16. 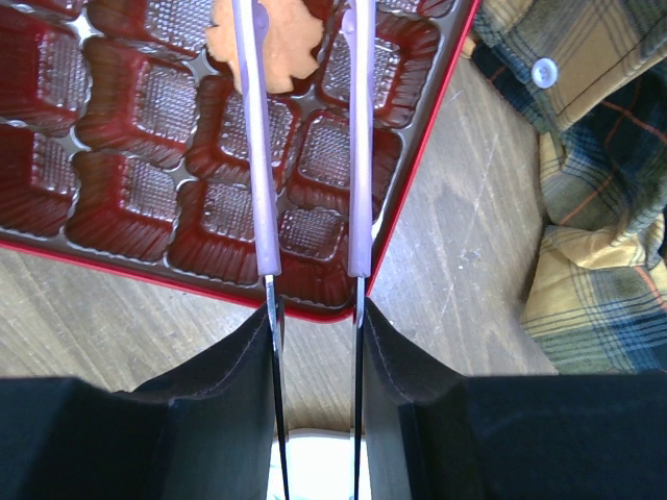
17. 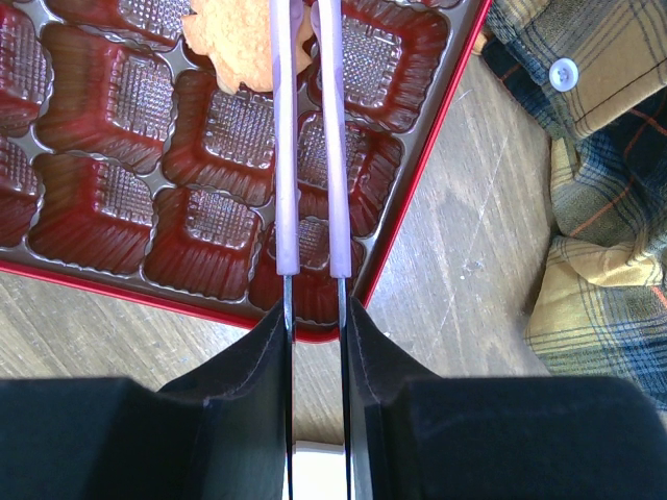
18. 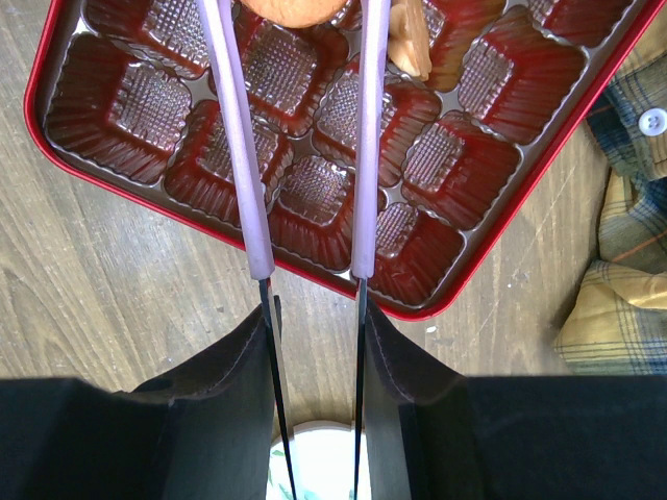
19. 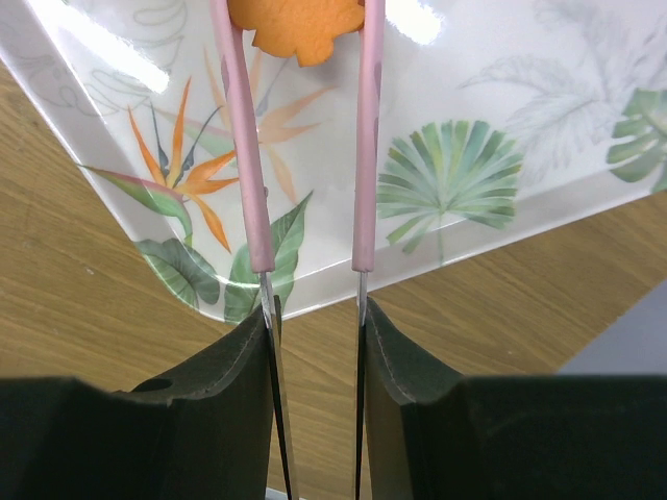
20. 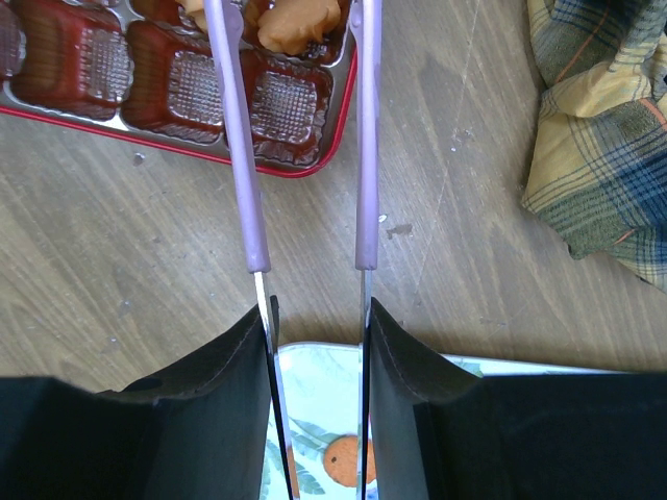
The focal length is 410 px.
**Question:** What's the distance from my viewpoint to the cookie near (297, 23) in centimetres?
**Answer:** It's 17.3 cm away.

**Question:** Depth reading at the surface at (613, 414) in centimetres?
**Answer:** Around 3.2 cm.

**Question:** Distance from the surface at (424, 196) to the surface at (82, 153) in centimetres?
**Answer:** About 19.2 cm.

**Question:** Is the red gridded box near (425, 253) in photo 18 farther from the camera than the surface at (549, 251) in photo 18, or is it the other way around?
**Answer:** That's the surface at (549, 251) in photo 18.

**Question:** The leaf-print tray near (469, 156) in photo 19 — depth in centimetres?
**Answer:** The leaf-print tray near (469, 156) in photo 19 sits about 18.7 cm away.

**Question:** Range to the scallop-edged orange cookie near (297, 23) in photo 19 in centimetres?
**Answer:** Approximately 11.9 cm.

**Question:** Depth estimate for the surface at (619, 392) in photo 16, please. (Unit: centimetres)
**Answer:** It's roughly 3.3 cm from the lens.

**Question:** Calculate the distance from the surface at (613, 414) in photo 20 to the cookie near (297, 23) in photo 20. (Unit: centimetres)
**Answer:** About 18.3 cm.

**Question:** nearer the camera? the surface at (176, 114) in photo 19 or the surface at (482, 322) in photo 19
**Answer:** It's the surface at (176, 114) in photo 19.

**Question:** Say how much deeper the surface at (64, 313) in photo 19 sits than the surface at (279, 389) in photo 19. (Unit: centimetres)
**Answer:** 10.5 cm farther.

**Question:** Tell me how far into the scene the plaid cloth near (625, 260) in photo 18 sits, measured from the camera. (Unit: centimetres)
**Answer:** 23.7 cm.

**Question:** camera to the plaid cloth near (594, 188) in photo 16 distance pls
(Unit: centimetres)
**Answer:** It's 21.4 cm away.

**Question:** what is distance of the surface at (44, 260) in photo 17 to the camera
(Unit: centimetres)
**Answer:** The depth is 15.5 cm.

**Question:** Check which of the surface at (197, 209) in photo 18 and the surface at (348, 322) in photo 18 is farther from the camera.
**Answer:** My answer is the surface at (348, 322) in photo 18.

